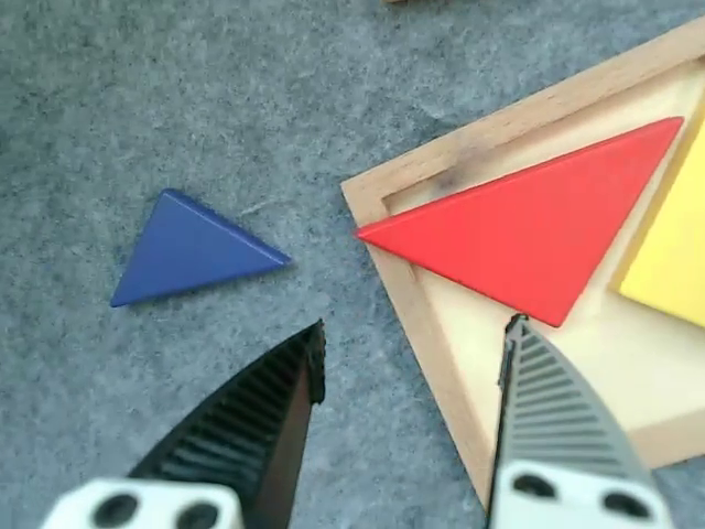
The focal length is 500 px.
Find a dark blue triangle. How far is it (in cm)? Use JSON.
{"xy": [187, 248], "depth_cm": 16.4}
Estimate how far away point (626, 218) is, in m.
0.149
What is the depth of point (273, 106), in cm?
16.2
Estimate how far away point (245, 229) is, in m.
0.170
